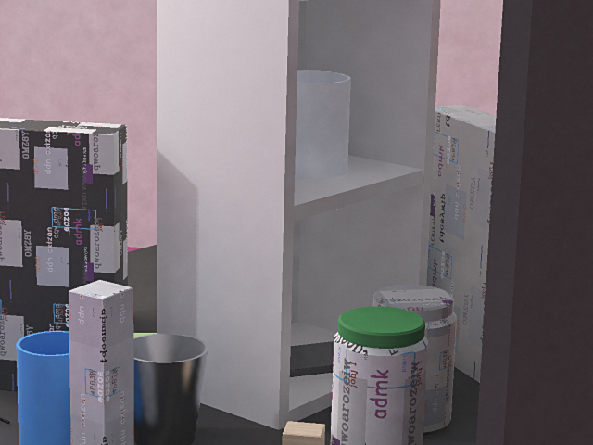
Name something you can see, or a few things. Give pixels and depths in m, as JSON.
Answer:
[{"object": "cup", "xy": [168, 387], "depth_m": 1.383}]

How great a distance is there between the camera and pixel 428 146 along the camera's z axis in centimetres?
158.4

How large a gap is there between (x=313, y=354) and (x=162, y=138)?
11.83 inches

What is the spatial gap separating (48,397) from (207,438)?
0.17m

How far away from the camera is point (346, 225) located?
1669mm

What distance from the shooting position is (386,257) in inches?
64.60

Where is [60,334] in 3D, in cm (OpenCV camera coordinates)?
(-22.7, 10.8, 141.9)

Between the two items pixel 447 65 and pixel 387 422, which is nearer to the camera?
pixel 387 422

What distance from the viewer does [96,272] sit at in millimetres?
1499

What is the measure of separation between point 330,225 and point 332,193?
0.703 ft

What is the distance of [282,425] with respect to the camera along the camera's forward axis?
146.9cm

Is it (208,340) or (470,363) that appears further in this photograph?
(470,363)

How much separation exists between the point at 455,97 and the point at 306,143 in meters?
3.27

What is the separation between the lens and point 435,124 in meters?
1.64

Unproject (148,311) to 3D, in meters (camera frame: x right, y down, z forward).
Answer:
(-0.182, 0.109, 1.815)

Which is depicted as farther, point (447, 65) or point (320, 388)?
point (447, 65)

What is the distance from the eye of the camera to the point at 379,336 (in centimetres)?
131.1

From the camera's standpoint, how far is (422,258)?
161.7 cm
